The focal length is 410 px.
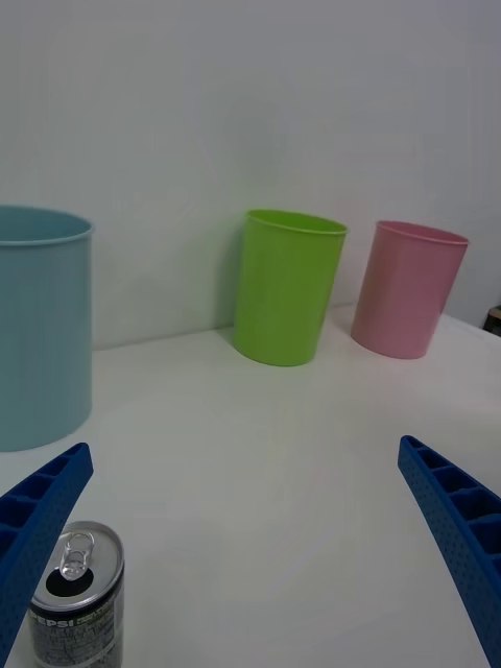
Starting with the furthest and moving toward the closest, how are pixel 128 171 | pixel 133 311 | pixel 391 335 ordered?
pixel 391 335
pixel 133 311
pixel 128 171

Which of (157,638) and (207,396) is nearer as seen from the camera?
(157,638)

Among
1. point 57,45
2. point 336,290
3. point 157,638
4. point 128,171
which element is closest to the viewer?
point 157,638

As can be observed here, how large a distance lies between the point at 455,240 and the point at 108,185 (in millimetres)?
594

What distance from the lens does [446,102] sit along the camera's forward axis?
2.669 ft

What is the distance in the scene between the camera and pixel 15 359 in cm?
37.6

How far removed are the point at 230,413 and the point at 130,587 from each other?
24.7 centimetres

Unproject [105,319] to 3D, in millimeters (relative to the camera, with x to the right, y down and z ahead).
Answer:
(-214, -24, 614)

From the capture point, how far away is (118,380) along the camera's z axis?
0.566m

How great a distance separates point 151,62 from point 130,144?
100 mm

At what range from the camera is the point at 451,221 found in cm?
101.8

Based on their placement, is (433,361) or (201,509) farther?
(433,361)

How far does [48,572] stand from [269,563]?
0.595 feet

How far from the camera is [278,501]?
1.300 feet

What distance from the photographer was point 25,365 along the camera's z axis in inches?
15.12

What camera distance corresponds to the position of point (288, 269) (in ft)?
1.895

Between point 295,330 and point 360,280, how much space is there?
342 millimetres

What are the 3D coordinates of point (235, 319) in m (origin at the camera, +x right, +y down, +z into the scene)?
(-0.023, -0.028, 0.695)

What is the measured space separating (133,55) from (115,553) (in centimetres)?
53.4

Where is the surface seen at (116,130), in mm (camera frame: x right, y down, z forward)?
(-168, -259, 515)

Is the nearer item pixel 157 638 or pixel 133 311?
pixel 157 638

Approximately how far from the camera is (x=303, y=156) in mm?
688

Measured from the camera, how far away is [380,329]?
739 millimetres
